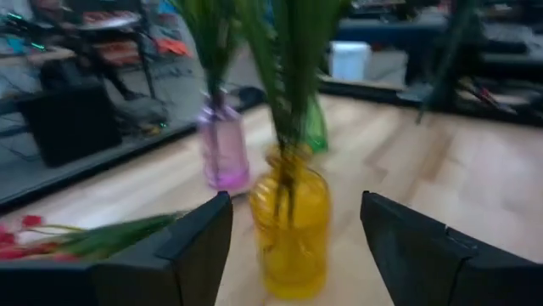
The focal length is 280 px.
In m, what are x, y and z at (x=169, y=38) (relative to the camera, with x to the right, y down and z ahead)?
(-1.738, -1.938, 4.538)

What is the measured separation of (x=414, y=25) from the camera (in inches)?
32.74

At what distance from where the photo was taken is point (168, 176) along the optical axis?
41.7 cm

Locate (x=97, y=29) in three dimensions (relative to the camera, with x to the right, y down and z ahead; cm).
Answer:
(-170.2, -121.9, 263.0)

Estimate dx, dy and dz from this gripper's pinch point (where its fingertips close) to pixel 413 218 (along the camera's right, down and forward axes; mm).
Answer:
(31, -1, -30)

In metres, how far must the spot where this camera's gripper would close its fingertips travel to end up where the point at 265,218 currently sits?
0.094

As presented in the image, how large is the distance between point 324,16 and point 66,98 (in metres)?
2.611

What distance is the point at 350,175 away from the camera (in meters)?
0.391

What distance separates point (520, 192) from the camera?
0.337m

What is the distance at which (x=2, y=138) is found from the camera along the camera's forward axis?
2290 mm

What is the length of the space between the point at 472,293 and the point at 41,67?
3055mm

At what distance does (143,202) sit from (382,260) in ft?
1.122

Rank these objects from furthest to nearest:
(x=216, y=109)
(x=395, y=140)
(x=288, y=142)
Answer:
(x=395, y=140) > (x=216, y=109) > (x=288, y=142)

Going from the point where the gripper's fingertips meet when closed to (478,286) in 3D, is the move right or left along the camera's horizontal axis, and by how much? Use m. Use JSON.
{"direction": "right", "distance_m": 0.030}

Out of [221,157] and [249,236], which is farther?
[221,157]

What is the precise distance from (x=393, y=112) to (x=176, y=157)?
17.91 inches

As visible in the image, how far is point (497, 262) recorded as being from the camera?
5.6 cm

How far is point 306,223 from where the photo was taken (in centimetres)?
19.8

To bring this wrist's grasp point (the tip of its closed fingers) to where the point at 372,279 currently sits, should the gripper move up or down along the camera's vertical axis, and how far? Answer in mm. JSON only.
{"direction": "down", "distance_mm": 91}

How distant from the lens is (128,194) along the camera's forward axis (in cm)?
38.1

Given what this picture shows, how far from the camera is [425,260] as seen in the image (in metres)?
0.069

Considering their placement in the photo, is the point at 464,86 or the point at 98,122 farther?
the point at 98,122

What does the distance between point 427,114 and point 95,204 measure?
2.026 ft

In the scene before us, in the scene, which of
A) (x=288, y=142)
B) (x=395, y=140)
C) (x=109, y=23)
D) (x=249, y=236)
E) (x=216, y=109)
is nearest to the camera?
(x=288, y=142)

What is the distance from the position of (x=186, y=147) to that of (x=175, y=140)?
35 mm

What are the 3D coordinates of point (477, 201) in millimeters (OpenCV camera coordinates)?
(244, 56, 326)

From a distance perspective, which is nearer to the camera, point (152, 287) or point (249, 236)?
point (152, 287)
